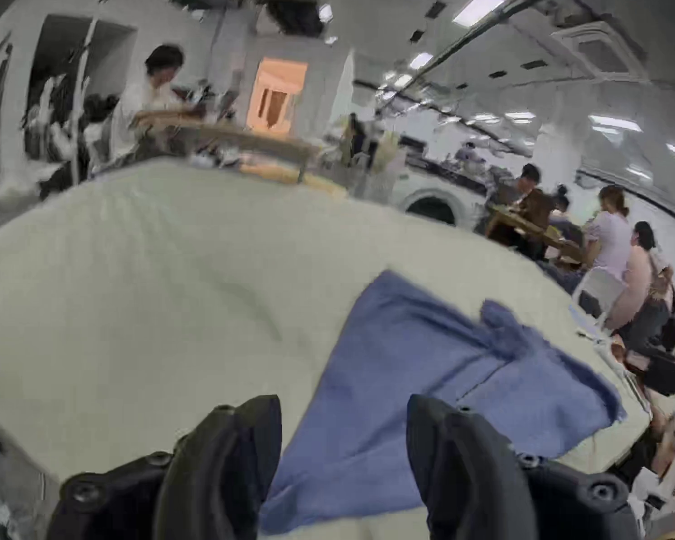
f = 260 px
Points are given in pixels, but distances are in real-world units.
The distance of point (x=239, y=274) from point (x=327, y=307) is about 11.1 centimeters.
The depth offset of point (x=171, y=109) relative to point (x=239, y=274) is 76.2 centimeters.
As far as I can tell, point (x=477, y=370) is 27.3 centimeters from the camera.
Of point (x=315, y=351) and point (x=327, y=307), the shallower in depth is point (x=315, y=351).
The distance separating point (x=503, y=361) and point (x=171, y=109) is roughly 171.5 centimeters.
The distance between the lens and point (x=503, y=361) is 30.3 centimeters.
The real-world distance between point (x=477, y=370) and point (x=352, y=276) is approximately 21.2 centimeters.
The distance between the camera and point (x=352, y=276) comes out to 36.3 centimeters.
